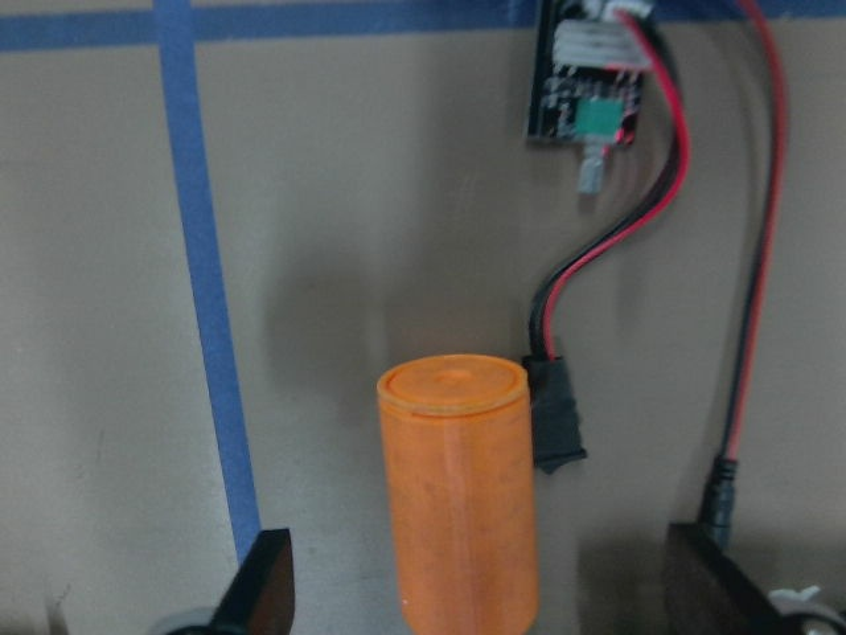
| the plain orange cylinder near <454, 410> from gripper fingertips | 3.4 cm. |
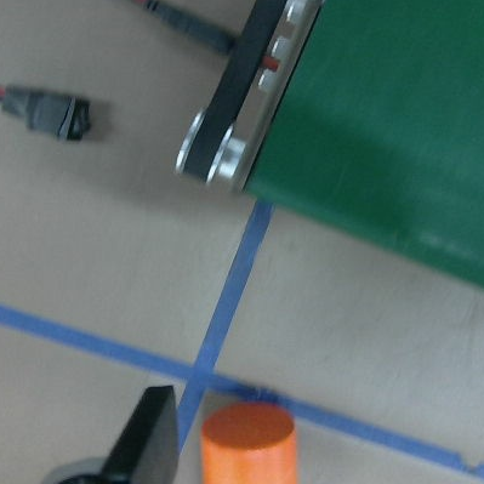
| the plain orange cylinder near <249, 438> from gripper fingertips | 12.0 cm. |
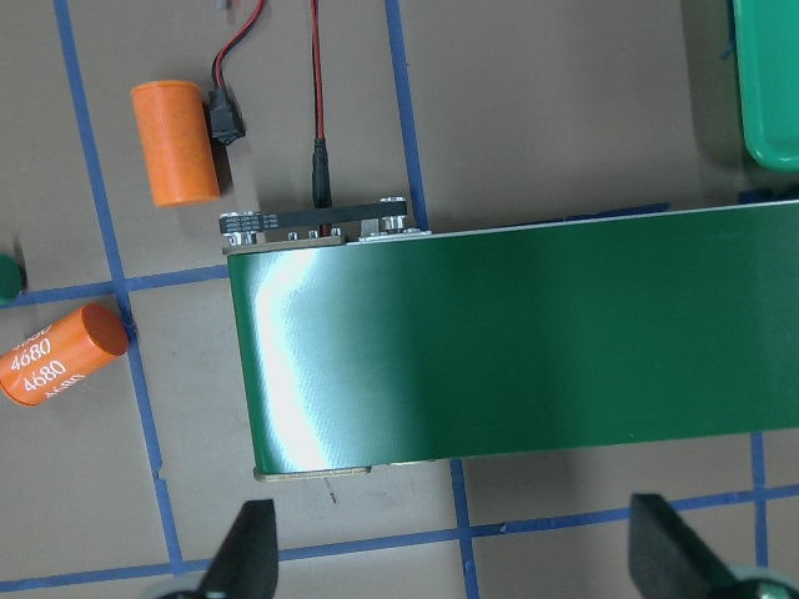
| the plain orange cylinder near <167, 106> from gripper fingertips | 34.3 cm. |
